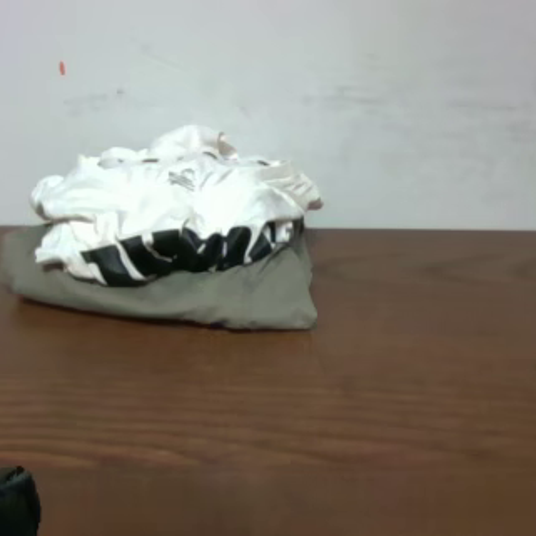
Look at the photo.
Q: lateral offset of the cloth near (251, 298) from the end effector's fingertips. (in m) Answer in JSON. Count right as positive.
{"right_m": -0.034}
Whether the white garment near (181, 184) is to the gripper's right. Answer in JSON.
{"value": false}
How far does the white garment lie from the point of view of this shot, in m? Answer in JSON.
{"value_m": 0.465}
